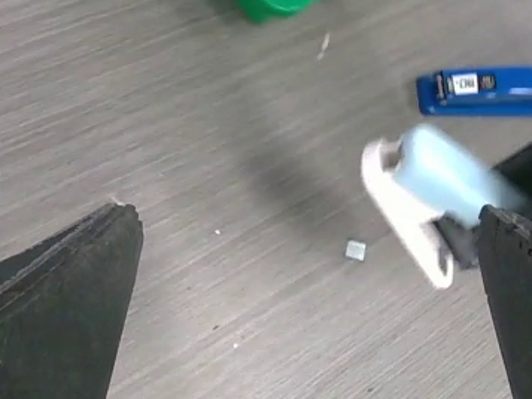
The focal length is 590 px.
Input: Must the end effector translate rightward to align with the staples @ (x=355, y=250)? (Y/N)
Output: Y
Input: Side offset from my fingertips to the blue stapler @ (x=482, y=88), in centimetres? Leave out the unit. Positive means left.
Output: -12.8
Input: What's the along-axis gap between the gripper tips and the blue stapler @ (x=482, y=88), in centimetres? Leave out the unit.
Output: 23.0
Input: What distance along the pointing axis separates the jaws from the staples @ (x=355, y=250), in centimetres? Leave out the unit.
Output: 12.6
